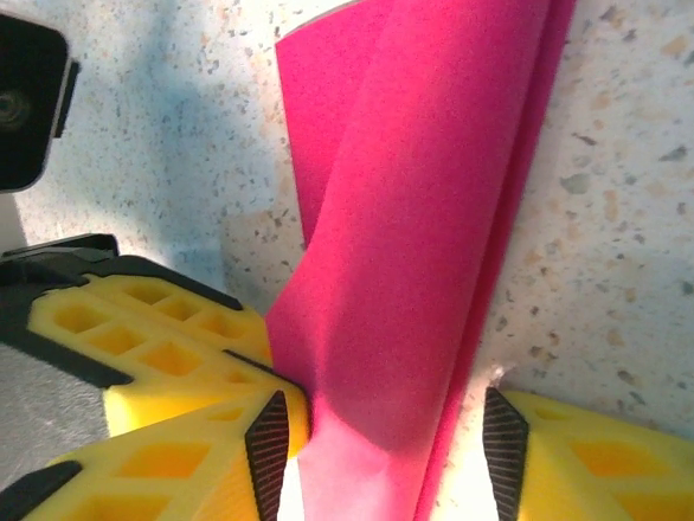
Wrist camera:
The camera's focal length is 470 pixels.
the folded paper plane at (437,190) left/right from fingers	right 0.8 centimetres
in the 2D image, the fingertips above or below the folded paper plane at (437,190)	below
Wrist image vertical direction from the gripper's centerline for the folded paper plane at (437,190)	up
